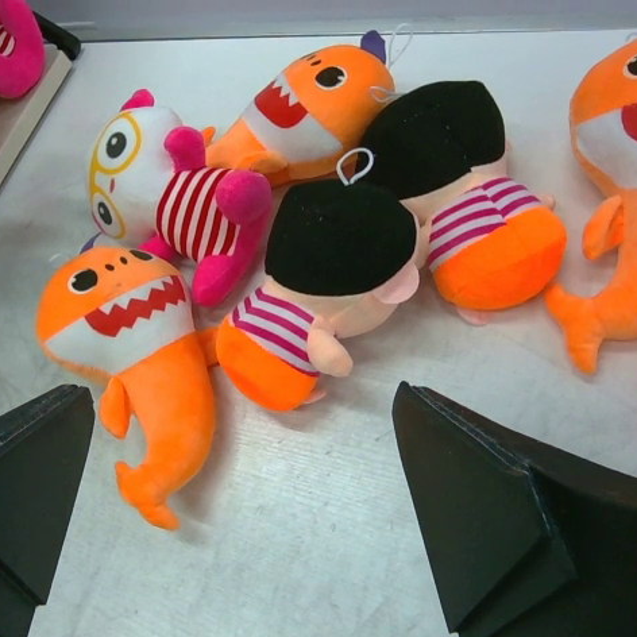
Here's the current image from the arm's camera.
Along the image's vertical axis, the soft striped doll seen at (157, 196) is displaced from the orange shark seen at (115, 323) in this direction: up.
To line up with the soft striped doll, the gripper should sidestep left.
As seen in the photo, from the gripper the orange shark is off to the left.
